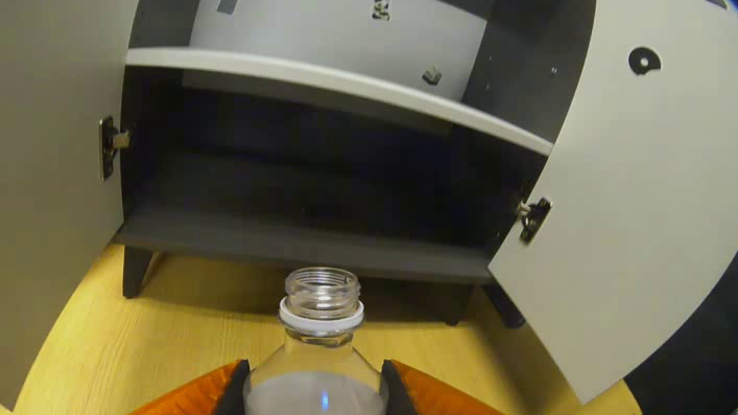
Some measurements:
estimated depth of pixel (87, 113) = 0.16 metres
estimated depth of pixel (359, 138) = 0.52 metres
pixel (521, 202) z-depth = 0.34 metres
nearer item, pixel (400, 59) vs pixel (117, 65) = pixel (117, 65)
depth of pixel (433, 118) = 0.53 metres
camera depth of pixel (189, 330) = 0.30 metres
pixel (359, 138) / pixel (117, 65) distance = 0.38 metres
